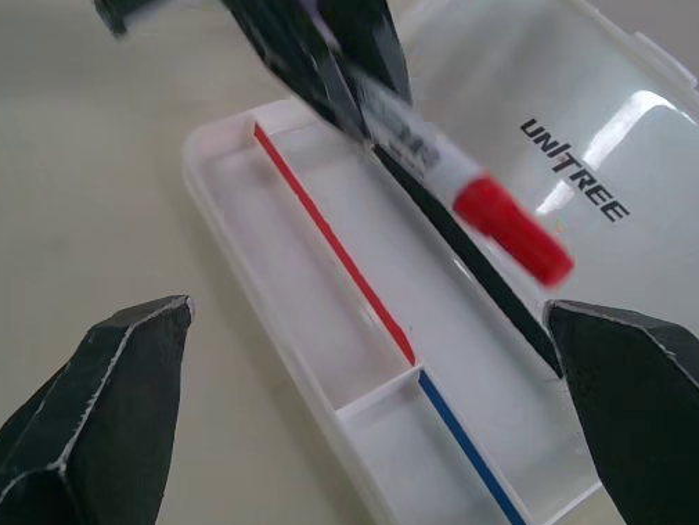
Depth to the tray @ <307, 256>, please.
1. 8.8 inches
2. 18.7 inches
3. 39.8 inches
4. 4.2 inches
1. 8.8 inches
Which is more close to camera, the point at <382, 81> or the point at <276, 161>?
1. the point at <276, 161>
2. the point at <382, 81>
2. the point at <382, 81>
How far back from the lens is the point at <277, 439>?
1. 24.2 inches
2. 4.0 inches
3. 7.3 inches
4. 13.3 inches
3. 7.3 inches
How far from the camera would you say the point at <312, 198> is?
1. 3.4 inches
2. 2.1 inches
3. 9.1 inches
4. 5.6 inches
3. 9.1 inches
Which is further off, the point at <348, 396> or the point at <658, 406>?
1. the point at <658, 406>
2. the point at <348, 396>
2. the point at <348, 396>
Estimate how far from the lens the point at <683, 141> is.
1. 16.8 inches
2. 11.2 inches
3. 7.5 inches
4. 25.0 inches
3. 7.5 inches
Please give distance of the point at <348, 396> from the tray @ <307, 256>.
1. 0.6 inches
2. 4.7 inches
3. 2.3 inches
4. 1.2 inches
3. 2.3 inches
